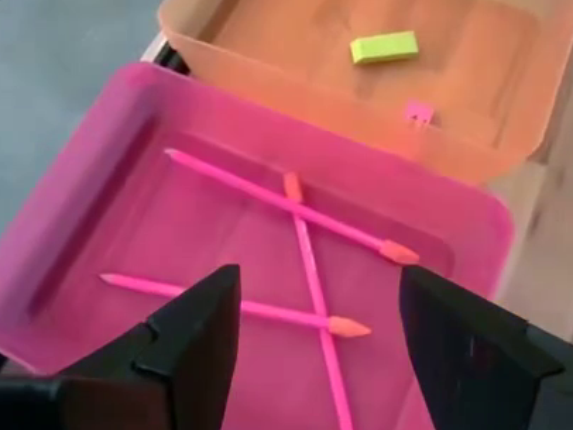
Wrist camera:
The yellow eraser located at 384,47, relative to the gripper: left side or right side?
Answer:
right
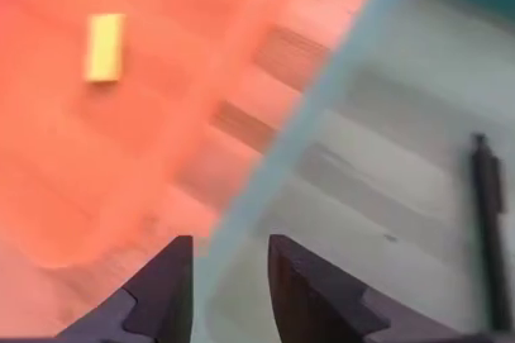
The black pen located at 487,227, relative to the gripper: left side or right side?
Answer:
right
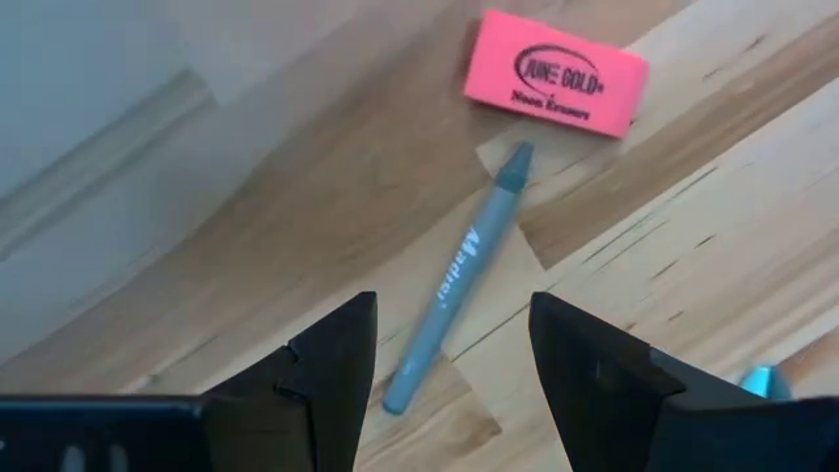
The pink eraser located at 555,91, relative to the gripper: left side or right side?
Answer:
right
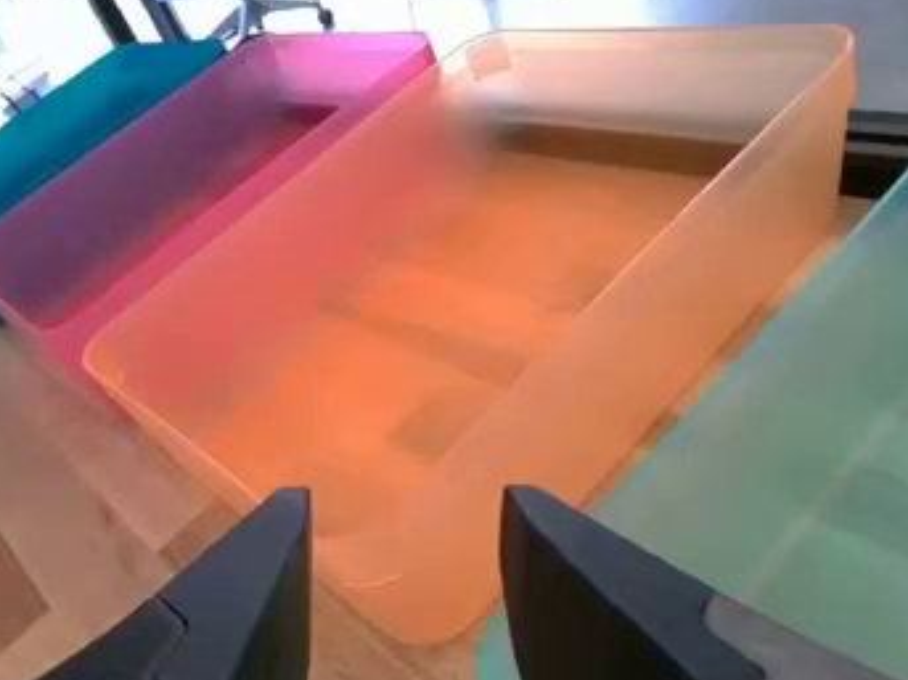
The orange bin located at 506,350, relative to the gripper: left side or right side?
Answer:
right
